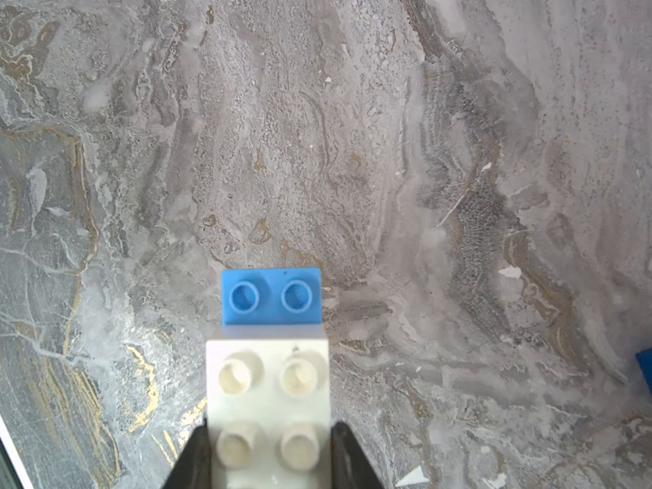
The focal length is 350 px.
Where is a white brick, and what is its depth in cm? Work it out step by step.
Location: (268, 371)
Opposite edges: (213, 446), (329, 444)
Size in the image = sqrt((329 - 213)^2 + (446 - 444)^2) = 116 px
Real size: about 2.9 cm
Depth = focal length * real size / size in the image = 350 * 2.9 / 116 = 8.8 cm
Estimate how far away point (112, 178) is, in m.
0.235
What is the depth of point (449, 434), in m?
0.216
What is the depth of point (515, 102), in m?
0.220
